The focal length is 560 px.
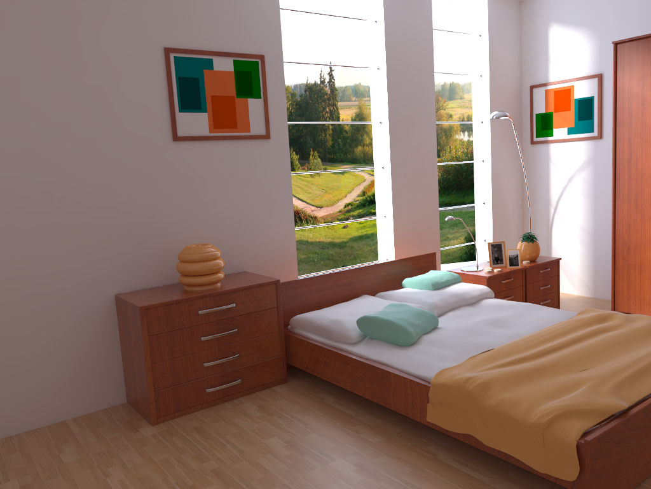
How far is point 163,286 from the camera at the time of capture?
3.25 meters

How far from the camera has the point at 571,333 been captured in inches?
112

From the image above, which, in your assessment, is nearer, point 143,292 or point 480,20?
point 143,292

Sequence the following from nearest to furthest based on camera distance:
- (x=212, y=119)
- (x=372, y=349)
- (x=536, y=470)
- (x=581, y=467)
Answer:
(x=581, y=467), (x=536, y=470), (x=372, y=349), (x=212, y=119)

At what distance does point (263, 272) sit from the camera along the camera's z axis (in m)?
3.64

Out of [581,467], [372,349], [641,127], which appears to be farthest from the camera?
[641,127]

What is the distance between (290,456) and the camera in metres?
2.46

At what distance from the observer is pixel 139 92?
3093mm

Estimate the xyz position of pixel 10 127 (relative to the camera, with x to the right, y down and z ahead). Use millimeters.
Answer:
(-1530, -570, 2739)

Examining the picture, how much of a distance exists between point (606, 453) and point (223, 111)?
2630 mm

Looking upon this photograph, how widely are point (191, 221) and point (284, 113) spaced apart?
37.1 inches

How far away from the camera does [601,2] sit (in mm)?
4455

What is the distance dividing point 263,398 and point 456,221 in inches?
176

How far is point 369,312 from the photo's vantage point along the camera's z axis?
330 centimetres

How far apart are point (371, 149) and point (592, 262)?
2.76 meters

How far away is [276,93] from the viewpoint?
3.60 meters

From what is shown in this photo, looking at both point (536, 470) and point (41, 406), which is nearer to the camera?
point (536, 470)

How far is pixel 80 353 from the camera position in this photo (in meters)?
3.01

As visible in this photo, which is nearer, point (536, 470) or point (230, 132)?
point (536, 470)

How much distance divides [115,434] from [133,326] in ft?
1.73

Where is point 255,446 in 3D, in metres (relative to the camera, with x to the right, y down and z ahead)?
(-0.32, 0.92, 2.58)

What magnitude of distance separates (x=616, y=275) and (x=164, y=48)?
3.48m

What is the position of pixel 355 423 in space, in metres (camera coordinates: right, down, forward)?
(0.14, 0.87, 2.74)
